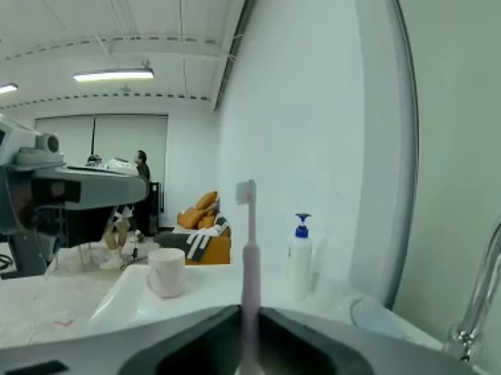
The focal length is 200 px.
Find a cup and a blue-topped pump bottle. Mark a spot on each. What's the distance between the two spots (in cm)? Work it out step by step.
Cup: at (164, 271), depth ≈ 39.4 cm
Blue-topped pump bottle: at (299, 251), depth ≈ 42.8 cm
Difference across the image ≈ 29.3 cm
Depth difference = 42.8 − 39.4 = 3.4 cm
Distance = √(difference across the image² + depth difference²) = √(29.3² + 3.4²) = 29.5 cm
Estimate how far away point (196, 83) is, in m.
3.224
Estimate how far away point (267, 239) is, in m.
0.985
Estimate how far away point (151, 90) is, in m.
3.372
